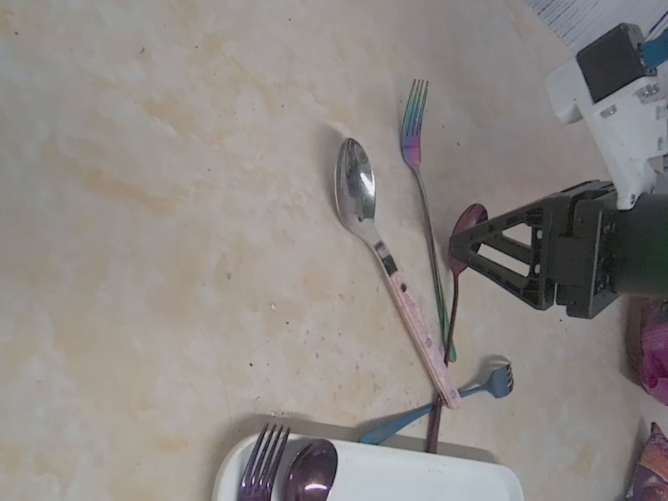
Operator: Let me know the depth of the point at (339, 26).
(A) 51 mm
(B) 103 mm
(C) 208 mm
(D) 423 mm
Robot: (D)
Operator: When you look at this photo, can you tell me which of the two, the point at (432, 58) or the point at (198, 471), is positioned farther away from the camera that took it?
(A) the point at (432, 58)
(B) the point at (198, 471)
Robot: (A)
Operator: What's the depth to the point at (165, 170)?
(A) 439 mm
(B) 188 mm
(C) 287 mm
Robot: (C)
Operator: Need depth of the point at (32, 191) from the camera.
(A) 231 mm
(B) 419 mm
Robot: (A)
Operator: distance from the point at (32, 191) to the point at (198, 471)?
(A) 163 mm
(B) 72 mm
(C) 246 mm
(D) 108 mm
Robot: (A)
Operator: Which lies at a shorter distance from the camera: the point at (440, 23) or the point at (282, 382)?
(A) the point at (440, 23)
(B) the point at (282, 382)
Robot: (B)
